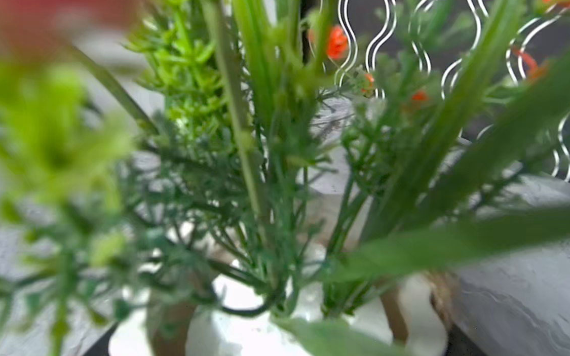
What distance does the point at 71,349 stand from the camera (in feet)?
0.575

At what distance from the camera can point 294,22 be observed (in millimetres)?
78

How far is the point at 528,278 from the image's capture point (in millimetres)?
185

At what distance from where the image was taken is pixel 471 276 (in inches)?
7.42

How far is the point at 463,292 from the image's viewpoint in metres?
0.182

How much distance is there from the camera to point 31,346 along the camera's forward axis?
181 millimetres

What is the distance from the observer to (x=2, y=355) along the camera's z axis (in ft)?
0.588

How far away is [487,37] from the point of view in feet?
0.267
